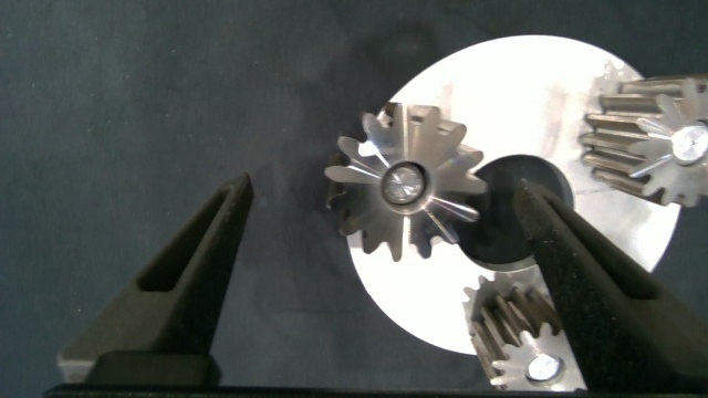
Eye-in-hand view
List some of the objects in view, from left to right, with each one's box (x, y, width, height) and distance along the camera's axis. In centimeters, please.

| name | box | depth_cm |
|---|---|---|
| silver metal gear | [325, 104, 161, 157] | 11.0 |
| round metal plate | [347, 36, 332, 318] | 13.8 |
| silver metal gear | [466, 266, 120, 125] | 13.8 |
| silver metal gear | [581, 76, 127, 131] | 11.7 |

